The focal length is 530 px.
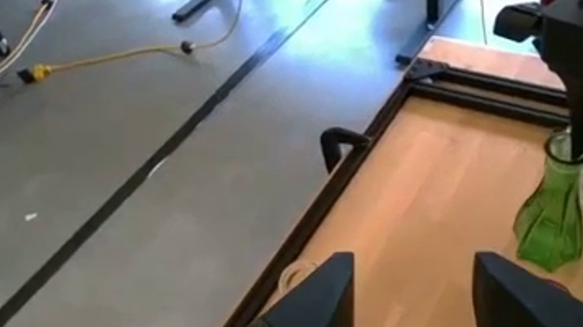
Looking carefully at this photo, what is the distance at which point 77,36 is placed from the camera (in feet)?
10.30

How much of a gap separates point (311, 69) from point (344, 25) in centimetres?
37.3

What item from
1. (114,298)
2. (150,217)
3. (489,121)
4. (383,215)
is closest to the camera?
(383,215)

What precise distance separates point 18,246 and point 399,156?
1766 mm

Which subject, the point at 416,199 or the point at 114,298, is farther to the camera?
the point at 114,298

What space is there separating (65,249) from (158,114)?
74.0cm

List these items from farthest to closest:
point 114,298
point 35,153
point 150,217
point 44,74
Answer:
point 44,74
point 35,153
point 150,217
point 114,298

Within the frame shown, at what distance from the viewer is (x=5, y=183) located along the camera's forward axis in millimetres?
2361

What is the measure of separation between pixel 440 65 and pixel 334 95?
1433 mm

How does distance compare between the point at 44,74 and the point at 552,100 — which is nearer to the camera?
the point at 552,100

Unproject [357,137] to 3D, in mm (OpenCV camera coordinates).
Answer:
(102, -39, 797)

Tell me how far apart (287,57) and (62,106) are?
1094mm

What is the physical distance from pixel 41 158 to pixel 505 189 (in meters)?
2.20

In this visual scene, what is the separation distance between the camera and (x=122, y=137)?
2419 mm

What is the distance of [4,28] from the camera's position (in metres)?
3.37

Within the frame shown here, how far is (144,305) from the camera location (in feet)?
5.81

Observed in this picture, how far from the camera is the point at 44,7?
11.231 ft

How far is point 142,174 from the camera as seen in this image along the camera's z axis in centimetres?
221.7

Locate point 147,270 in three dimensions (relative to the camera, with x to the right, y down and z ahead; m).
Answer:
(-0.483, 0.368, 1.866)

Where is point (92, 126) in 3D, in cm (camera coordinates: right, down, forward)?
(-88.8, -16.6, 252.6)

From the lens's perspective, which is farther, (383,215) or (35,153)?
(35,153)

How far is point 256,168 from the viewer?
209.9 centimetres

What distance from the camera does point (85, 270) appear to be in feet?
6.33
